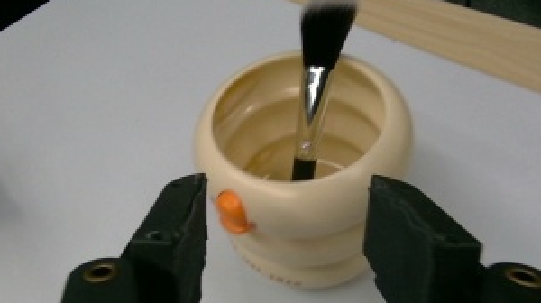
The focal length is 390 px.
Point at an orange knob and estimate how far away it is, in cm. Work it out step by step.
Position in the image: (233, 220)
Edge pixels: (223, 191), (239, 233)
Size in pixels = √((239 − 223)² + (233 − 191)²) = 45 px
Physical size ≈ 2.0 cm
Distance = focal length × physical size ÷ size in pixels = 390 × 2.0 ÷ 45 = 17.3 cm
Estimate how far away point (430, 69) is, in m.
0.306
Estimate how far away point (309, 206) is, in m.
0.155
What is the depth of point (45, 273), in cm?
26.8
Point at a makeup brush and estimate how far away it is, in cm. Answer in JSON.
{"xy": [329, 11], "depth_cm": 17.2}
